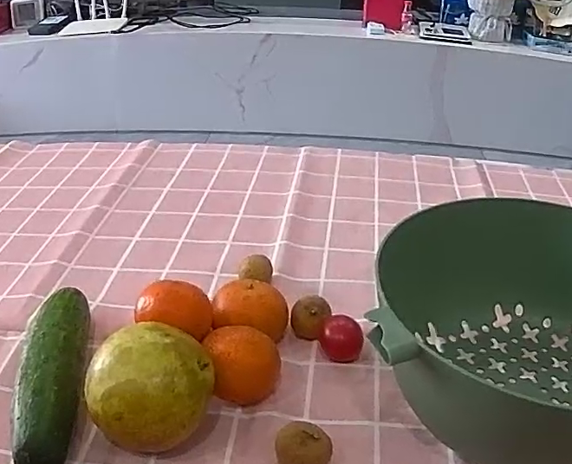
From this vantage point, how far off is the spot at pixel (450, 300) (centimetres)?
Depth: 39 centimetres.
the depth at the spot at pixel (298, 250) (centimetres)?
It's roughly 50 centimetres from the lens.
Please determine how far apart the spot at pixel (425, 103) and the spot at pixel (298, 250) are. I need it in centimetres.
Estimated: 139 centimetres.
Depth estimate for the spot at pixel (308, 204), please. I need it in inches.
Roughly 22 inches.
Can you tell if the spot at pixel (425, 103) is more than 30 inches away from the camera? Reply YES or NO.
YES
